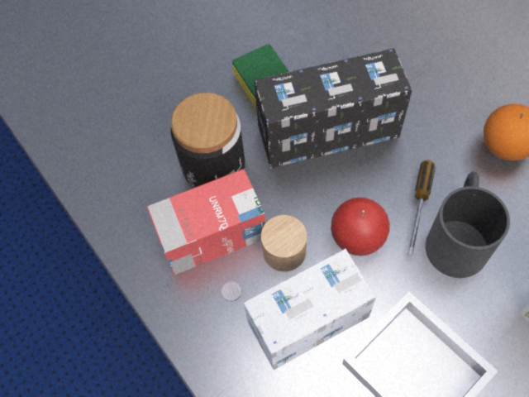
What's the z-distance of the mug from the camera? [inches] Tell me briefly.
=> 32.0 in or so.
How much jaw opening does the cylinder require? [inches] Tell me briefly.
=> I'd put it at 1.9 in.
What's the length of the vector from the cylinder at pixel column 283, row 242 to the screwdriver at pixel column 421, row 195? [inches] Tell me briefly.
=> The distance is about 7.3 in.
